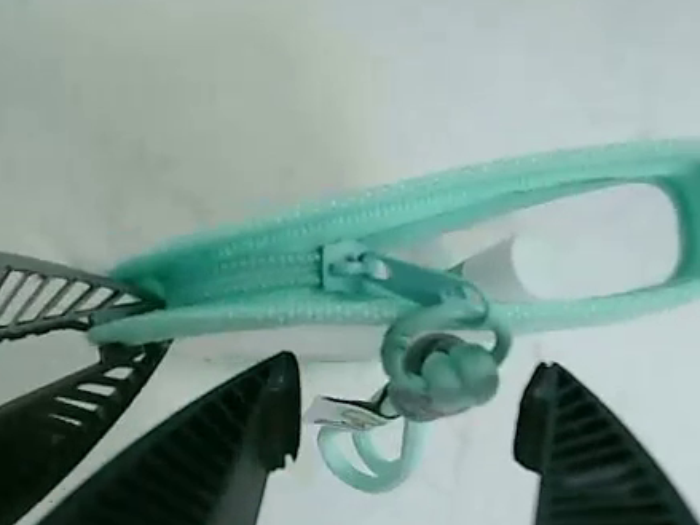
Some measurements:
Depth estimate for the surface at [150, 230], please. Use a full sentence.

Looking through the camera, the surface at [150, 230] is about 331 millimetres away.

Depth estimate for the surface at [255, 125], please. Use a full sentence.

Looking through the camera, the surface at [255, 125] is about 349 millimetres away.

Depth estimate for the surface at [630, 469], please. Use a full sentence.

Looking through the camera, the surface at [630, 469] is about 101 millimetres away.

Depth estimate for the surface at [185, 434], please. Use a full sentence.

Looking through the camera, the surface at [185, 434] is about 110 millimetres away.

